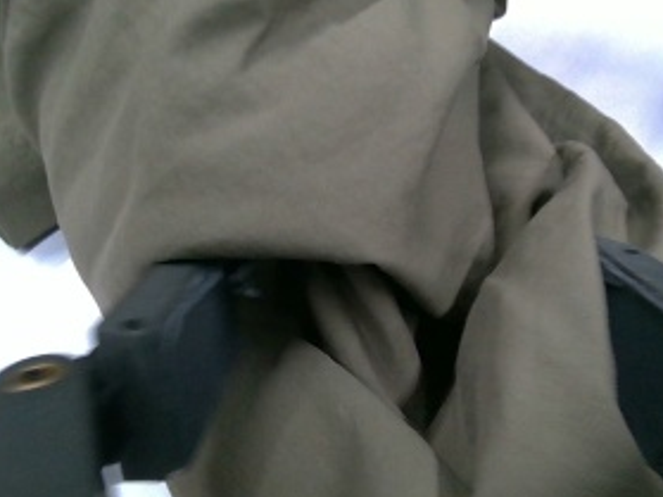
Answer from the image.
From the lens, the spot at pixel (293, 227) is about 0.091 m away.
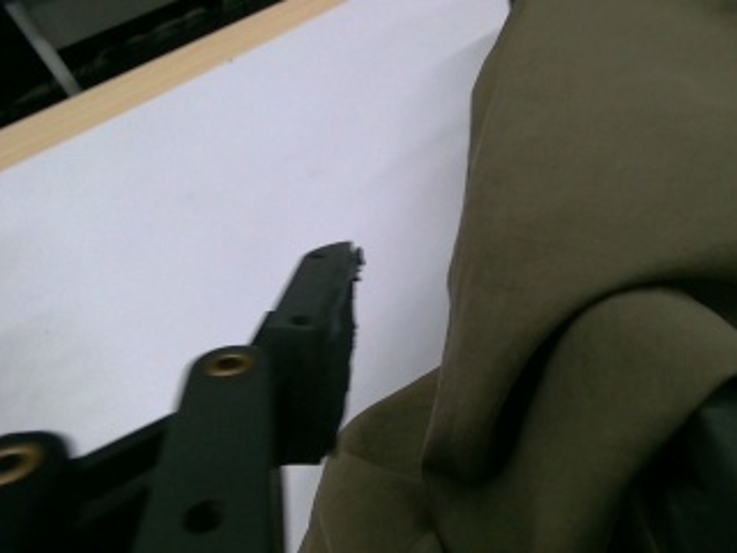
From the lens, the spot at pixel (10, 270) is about 0.251 m away.
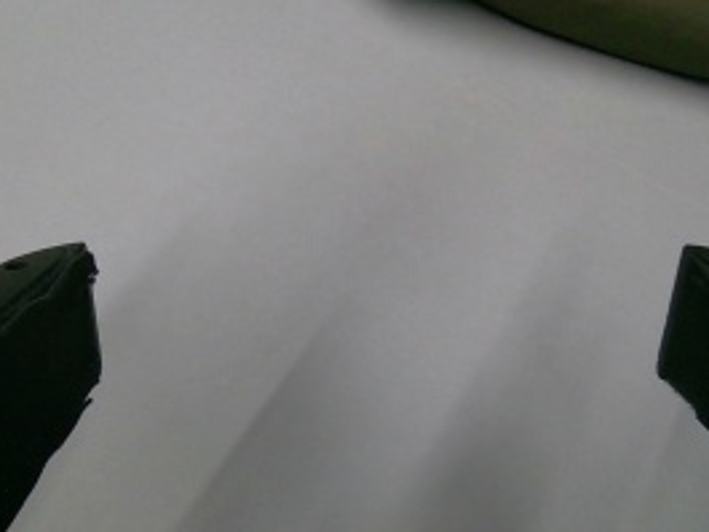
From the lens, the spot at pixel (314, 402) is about 0.136 m away.
